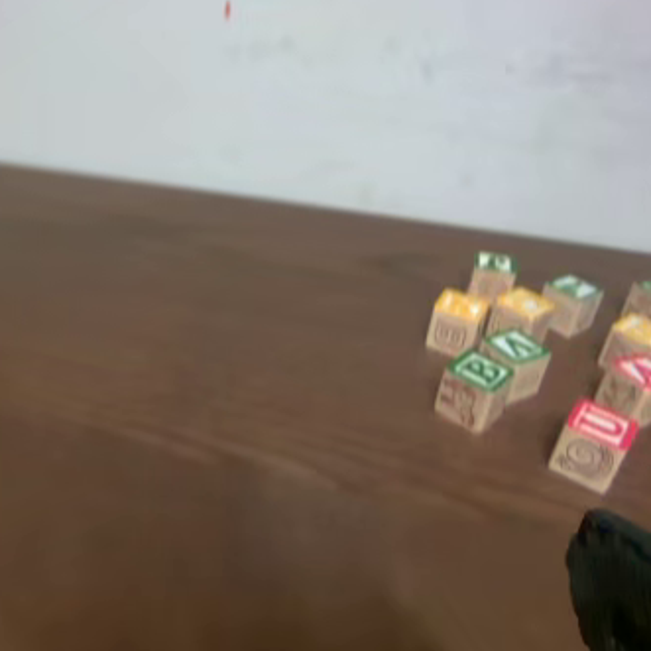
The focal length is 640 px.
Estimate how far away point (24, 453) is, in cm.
32.8
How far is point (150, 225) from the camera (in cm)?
56.8
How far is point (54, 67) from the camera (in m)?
0.616
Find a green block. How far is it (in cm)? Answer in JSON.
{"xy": [474, 368], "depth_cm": 35.8}
